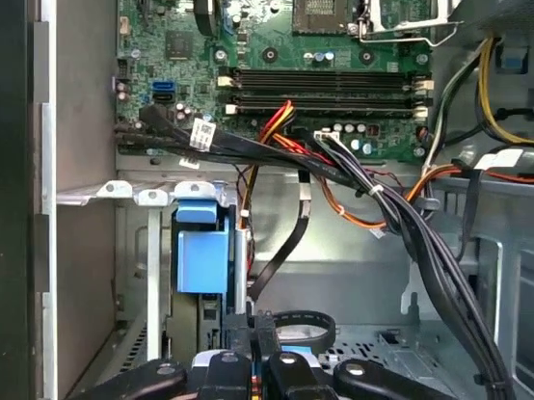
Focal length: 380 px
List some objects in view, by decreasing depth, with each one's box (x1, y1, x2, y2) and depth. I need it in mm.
black ring: [262, 47, 279, 63], 297 mm
black ring: [359, 49, 375, 66], 296 mm
black cable bundle: [141, 105, 515, 400], 200 mm

